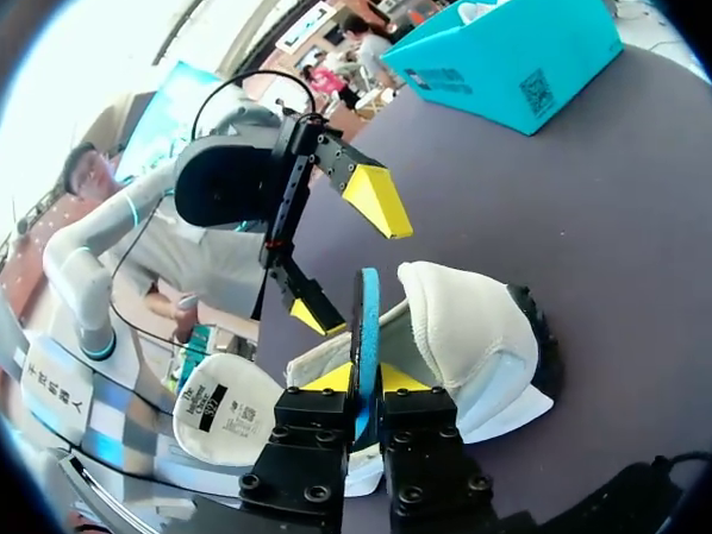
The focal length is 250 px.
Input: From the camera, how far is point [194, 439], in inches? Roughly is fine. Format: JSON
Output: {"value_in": 4}
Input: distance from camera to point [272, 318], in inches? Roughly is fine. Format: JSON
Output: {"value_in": 22}
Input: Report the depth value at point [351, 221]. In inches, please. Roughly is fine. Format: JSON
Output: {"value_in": 17}
